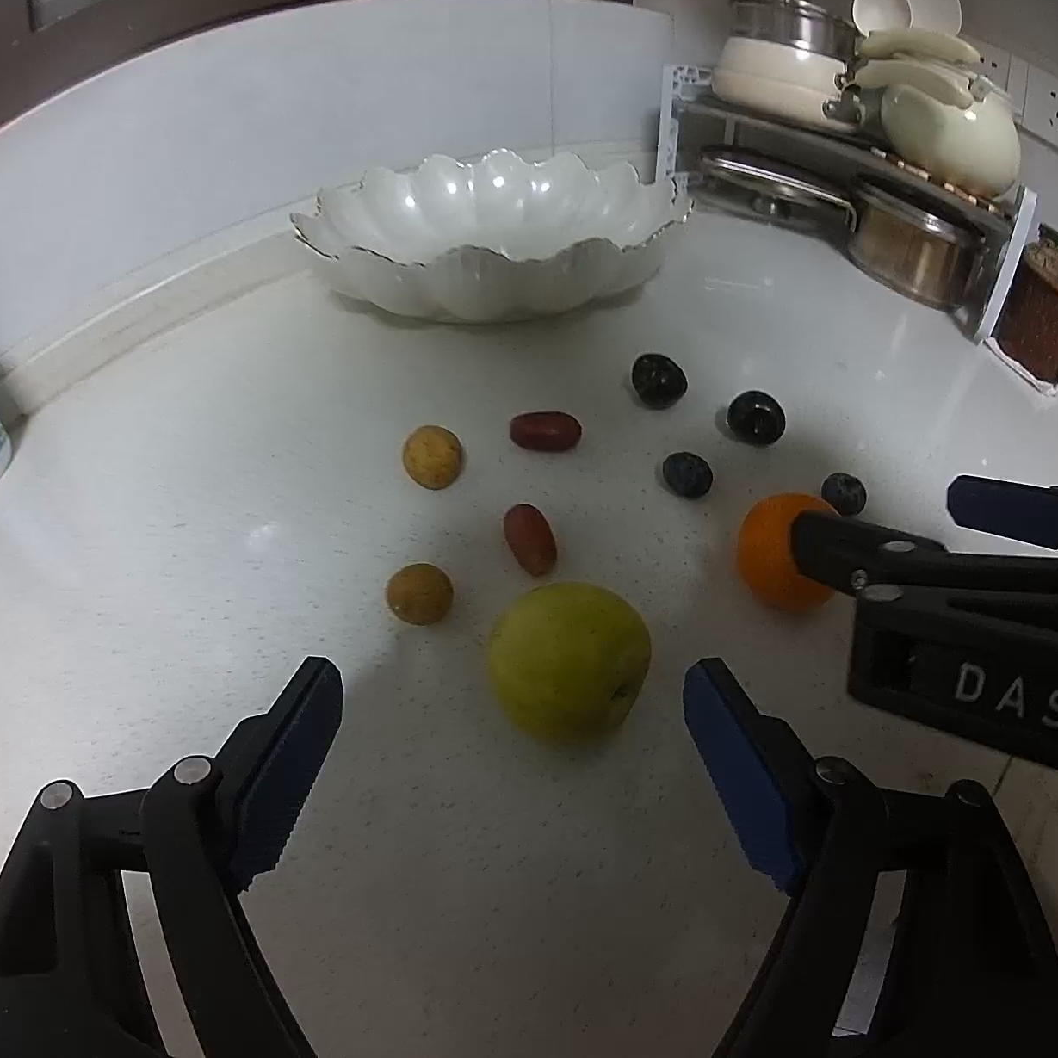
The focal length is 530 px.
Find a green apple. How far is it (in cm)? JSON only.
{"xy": [569, 660], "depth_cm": 13.4}
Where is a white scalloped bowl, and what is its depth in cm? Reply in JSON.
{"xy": [491, 224], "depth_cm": 41.8}
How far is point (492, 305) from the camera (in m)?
0.278
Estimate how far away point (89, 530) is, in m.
0.224
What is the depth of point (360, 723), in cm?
16.4
